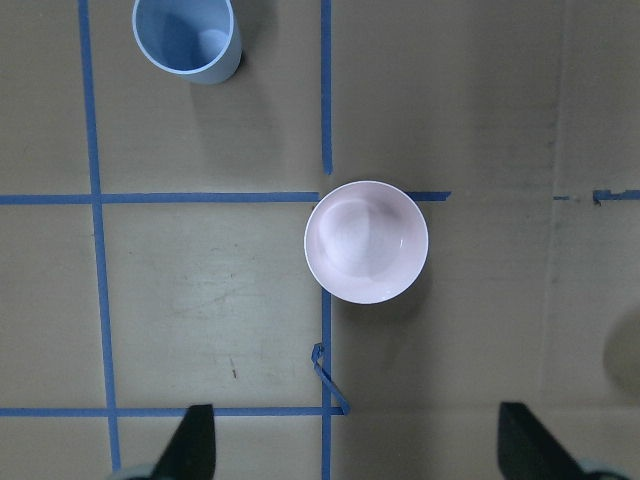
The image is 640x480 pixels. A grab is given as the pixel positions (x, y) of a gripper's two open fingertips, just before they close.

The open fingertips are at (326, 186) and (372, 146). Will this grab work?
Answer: No

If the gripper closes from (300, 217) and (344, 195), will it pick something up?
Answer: No

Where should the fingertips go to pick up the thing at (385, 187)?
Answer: [[384, 227], [424, 204]]

